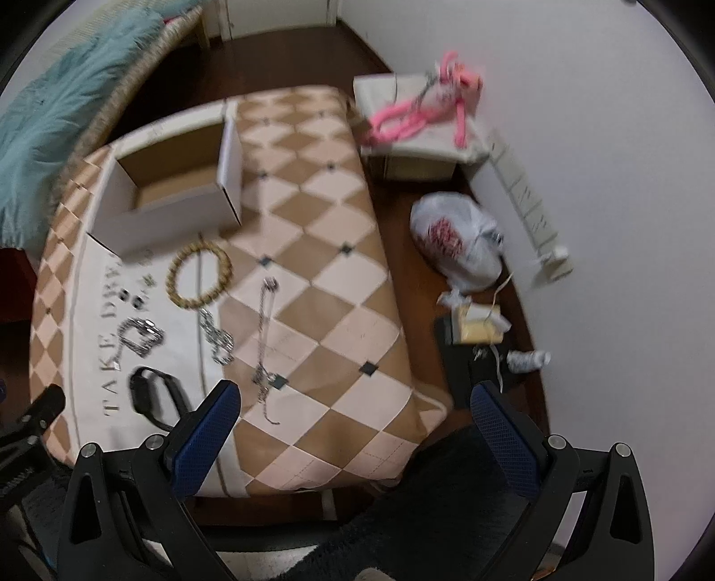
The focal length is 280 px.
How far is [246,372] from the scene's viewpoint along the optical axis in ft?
0.776

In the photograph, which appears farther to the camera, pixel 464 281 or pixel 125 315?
pixel 464 281

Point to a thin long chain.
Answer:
(261, 374)

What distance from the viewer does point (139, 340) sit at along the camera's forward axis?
22.9cm

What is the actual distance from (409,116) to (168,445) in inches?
35.64

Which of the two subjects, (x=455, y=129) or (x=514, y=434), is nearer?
(x=514, y=434)

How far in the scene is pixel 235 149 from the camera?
257 mm

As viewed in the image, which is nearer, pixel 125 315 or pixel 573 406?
pixel 125 315

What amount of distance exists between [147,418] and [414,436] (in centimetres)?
26.3

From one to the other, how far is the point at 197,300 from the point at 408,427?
24.1 cm

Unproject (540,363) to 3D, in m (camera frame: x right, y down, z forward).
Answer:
(0.466, 0.149, 0.571)

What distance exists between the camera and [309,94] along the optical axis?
0.359 meters

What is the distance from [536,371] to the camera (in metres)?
0.640

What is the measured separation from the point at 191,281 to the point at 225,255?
0.153ft

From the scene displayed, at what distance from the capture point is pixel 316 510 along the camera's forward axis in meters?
0.547

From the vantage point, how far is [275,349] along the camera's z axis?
0.805ft

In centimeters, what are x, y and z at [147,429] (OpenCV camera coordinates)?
(-21.7, 13.1, 20.4)

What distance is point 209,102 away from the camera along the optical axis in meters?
0.939
